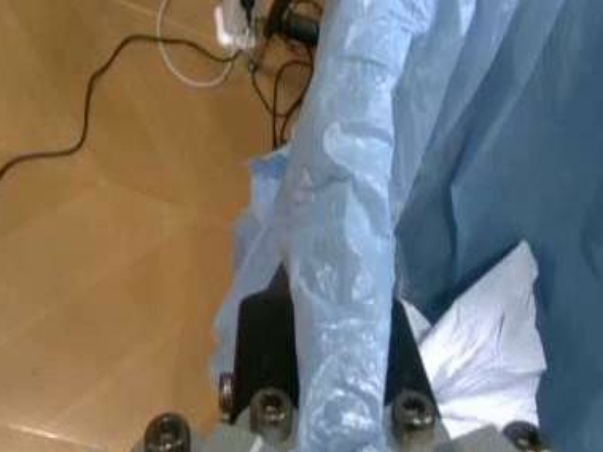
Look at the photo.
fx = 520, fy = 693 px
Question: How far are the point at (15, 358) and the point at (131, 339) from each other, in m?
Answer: about 0.197 meters

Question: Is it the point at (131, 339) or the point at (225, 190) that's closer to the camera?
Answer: the point at (131, 339)

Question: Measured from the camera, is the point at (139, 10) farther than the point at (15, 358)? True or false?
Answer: true

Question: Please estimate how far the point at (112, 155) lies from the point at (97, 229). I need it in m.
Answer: about 0.140 meters

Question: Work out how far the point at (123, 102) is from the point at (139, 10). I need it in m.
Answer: about 0.223 meters

